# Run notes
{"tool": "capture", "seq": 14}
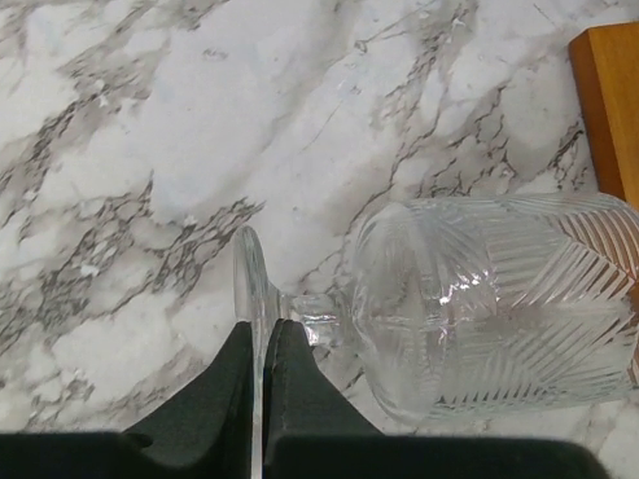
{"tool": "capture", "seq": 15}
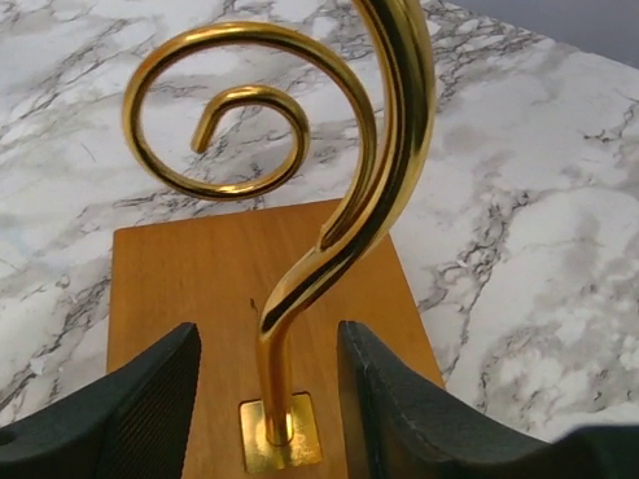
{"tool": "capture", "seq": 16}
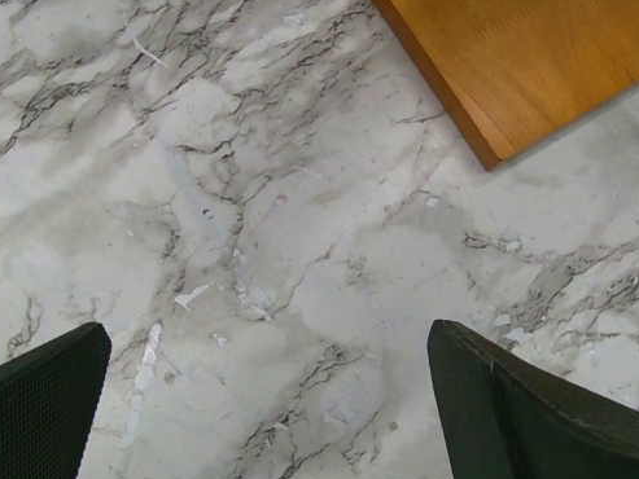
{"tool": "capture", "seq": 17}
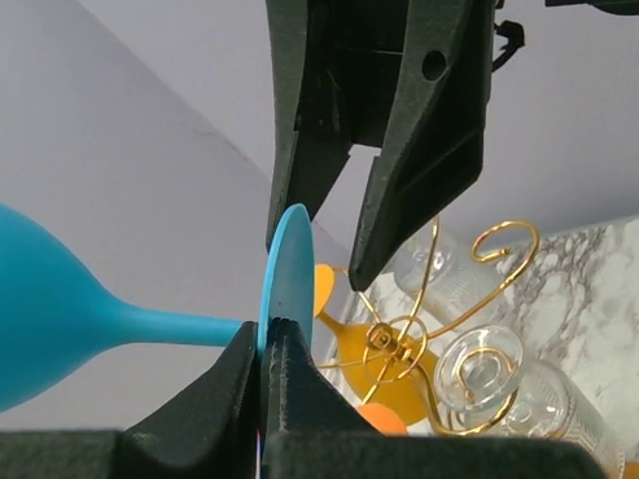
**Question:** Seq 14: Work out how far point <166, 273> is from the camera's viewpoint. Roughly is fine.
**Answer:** 28 cm

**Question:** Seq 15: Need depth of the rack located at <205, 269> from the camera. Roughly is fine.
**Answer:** 24 cm

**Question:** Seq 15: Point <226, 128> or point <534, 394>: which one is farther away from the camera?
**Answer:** point <226, 128>

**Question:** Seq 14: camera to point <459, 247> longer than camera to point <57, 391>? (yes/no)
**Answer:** no

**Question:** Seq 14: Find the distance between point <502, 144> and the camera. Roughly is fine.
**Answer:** 32 cm

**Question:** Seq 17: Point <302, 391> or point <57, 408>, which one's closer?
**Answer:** point <302, 391>

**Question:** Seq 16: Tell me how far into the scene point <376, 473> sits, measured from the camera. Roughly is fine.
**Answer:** 26 cm

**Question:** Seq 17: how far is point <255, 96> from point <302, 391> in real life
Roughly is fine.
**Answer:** 82 cm

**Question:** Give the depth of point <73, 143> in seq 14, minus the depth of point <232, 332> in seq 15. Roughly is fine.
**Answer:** 6 cm

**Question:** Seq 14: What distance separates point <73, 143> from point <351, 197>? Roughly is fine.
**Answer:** 14 cm

